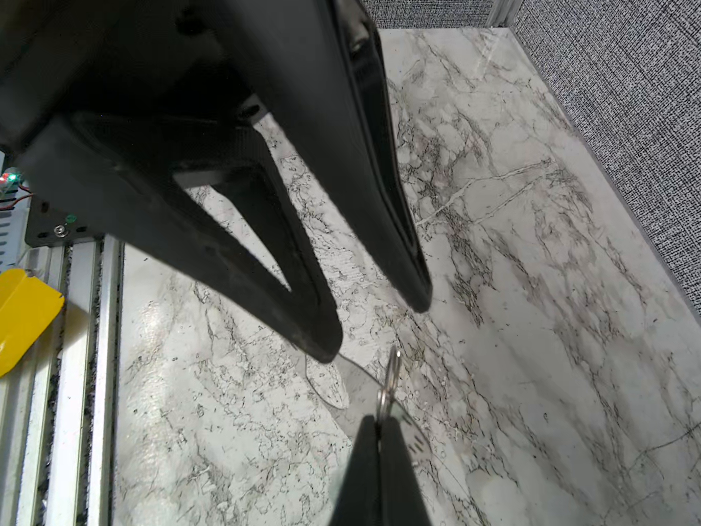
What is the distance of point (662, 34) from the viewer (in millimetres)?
443

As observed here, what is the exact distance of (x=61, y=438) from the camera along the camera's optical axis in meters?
0.341

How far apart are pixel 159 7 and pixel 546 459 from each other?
0.451 meters

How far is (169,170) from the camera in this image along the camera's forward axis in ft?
0.274

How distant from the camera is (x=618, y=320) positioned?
0.429 metres

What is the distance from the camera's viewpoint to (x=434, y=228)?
1.513 feet

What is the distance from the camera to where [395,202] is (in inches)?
3.69

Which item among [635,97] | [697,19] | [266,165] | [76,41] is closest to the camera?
[76,41]

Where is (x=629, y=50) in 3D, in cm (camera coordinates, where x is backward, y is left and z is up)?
(-49.1, -44.8, 31.9)

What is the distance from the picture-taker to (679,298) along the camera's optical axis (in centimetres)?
44.9

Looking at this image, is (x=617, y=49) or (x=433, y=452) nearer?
(x=433, y=452)

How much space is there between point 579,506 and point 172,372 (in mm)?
430

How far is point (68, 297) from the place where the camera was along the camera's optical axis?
391mm

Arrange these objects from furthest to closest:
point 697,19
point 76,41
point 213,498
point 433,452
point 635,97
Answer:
1. point 635,97
2. point 697,19
3. point 433,452
4. point 213,498
5. point 76,41

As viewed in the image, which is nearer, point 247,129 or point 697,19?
point 247,129

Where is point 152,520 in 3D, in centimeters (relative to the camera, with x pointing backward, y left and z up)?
(-32.2, 16.5, -20.2)

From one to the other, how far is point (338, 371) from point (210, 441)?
0.429ft

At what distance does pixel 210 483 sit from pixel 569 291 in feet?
1.506

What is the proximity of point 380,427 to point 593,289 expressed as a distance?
482 mm

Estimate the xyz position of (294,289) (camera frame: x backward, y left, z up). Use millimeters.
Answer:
(-111, 17, -7)

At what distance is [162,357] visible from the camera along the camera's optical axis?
1.223ft

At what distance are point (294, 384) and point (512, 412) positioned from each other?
0.240m

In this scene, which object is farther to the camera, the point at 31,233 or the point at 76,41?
the point at 31,233
